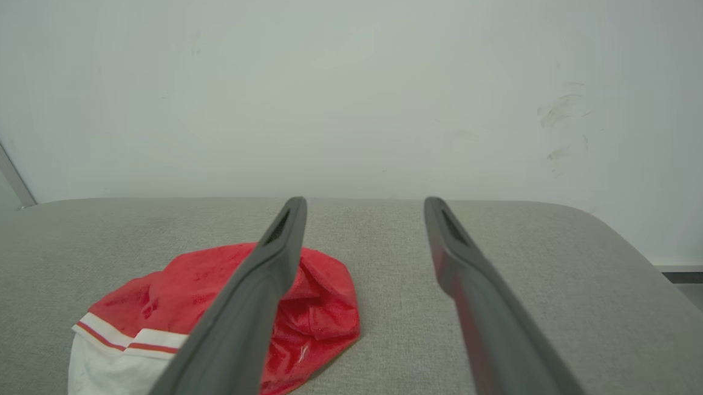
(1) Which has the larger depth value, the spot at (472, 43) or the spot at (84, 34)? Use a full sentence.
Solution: Measured from the camera, the farther of the spot at (472, 43) and the spot at (84, 34) is the spot at (84, 34).
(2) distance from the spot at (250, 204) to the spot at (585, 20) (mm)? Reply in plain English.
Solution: Straight-line distance, the spot at (250, 204) to the spot at (585, 20): 681 mm.
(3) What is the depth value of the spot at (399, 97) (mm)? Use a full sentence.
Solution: As far as I can tell, the spot at (399, 97) is 596 mm from the camera.
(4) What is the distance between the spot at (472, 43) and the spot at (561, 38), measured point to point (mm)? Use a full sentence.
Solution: Going straight from the spot at (472, 43) to the spot at (561, 38) covers 162 mm.
